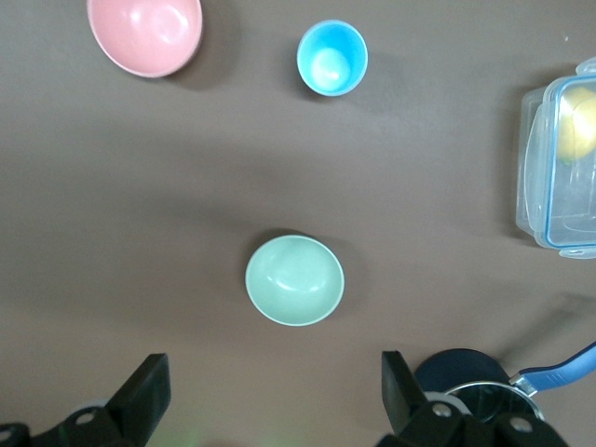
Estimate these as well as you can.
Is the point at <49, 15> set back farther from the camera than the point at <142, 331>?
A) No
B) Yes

A

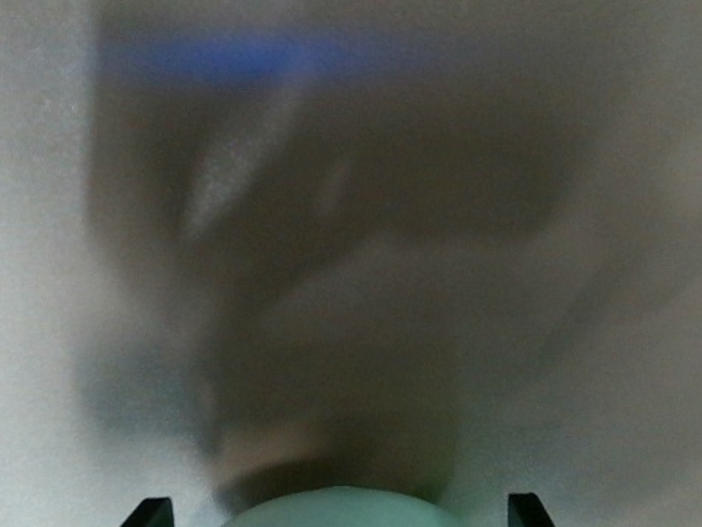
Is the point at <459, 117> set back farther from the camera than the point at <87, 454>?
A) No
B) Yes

A

